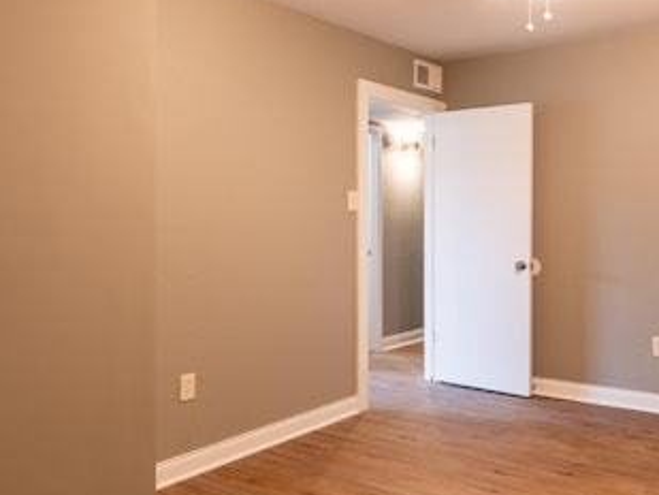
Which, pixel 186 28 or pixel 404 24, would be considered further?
pixel 404 24

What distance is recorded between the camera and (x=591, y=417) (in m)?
3.84

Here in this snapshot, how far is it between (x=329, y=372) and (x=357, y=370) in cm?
24

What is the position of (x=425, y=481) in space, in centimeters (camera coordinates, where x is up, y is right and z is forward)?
(-107, 45, 309)

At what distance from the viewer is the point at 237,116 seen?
3.51 metres

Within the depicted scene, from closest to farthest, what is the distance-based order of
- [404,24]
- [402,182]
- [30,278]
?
[30,278] < [404,24] < [402,182]

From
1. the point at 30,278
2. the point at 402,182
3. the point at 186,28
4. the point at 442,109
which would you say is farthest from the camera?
the point at 402,182

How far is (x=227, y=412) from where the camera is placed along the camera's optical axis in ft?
11.5

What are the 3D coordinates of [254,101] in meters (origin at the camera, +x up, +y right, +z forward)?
(0.75, -0.36, 3.59)

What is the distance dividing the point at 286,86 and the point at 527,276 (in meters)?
1.92

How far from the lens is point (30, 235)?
1.93 metres

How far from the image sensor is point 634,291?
3.92 m

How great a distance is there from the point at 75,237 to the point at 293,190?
1878 mm

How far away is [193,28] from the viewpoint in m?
3.31

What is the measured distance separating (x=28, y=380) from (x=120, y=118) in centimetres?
75

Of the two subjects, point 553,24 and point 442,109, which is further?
point 442,109

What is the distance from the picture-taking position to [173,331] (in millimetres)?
3287

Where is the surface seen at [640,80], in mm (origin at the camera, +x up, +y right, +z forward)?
(1025, 1897, 3835)

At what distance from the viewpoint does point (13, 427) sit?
1.92 metres

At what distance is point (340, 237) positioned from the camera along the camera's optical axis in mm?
4074

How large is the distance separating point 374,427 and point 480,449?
693mm

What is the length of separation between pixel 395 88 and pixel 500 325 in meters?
1.73
